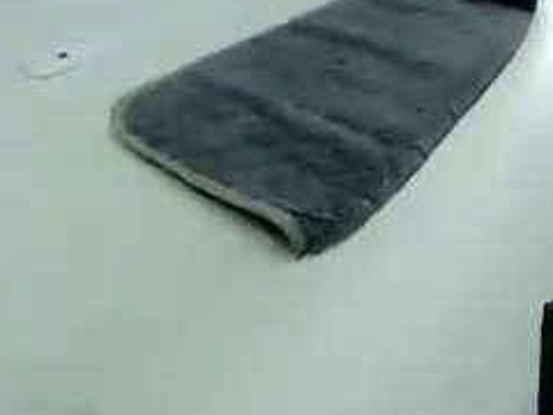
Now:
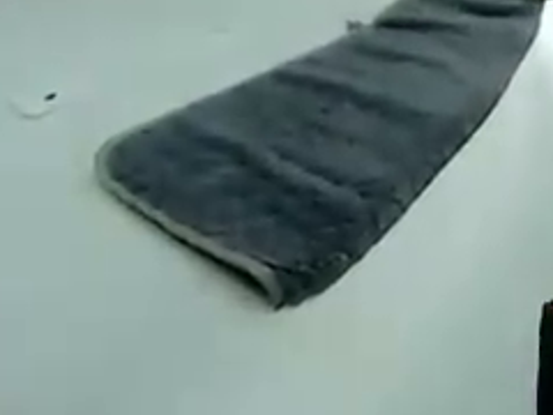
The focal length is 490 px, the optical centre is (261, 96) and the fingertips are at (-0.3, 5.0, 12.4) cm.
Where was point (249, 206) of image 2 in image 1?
[269, 154]
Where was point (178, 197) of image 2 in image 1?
[196, 148]
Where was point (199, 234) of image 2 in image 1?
[218, 183]
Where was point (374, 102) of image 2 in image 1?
[390, 52]
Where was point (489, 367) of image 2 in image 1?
[497, 339]
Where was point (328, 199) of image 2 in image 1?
[348, 146]
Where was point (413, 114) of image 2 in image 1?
[430, 64]
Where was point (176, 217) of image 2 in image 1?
[194, 168]
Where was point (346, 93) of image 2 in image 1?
[362, 44]
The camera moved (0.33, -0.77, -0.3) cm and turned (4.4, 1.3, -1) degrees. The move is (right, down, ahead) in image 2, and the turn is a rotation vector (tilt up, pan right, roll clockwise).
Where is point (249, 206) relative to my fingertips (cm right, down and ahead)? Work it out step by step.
Same point in image 1: (269, 154)
Lens distortion: too large to triangulate
Depth: about 25.0 cm
Right of the camera = (x - centre x) * depth / focal length = (249 - 261) * 25.0 / 490 = -0.6 cm
Down from the camera = (y - centre y) * depth / focal length = (206 - 96) * 25.0 / 490 = 5.6 cm
From the fingertips = (right, down, depth) - fingertips = (-0.6, 5.6, 25.0) - (-0.3, 5.0, 12.4) = (-0.3, 0.6, 12.6) cm
Would the fingertips close on that exact spot? no
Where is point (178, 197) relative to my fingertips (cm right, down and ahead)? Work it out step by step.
Same point in image 1: (196, 148)
Lens distortion: too large to triangulate
Depth: about 25.8 cm
Right of the camera: about -4.5 cm
Down from the camera: about 5.4 cm
From the fingertips = (right, down, depth) - fingertips = (-4.5, 5.4, 25.8) - (-0.3, 5.0, 12.4) = (-4.2, 0.4, 13.4) cm
Would the fingertips close on that exact spot? no
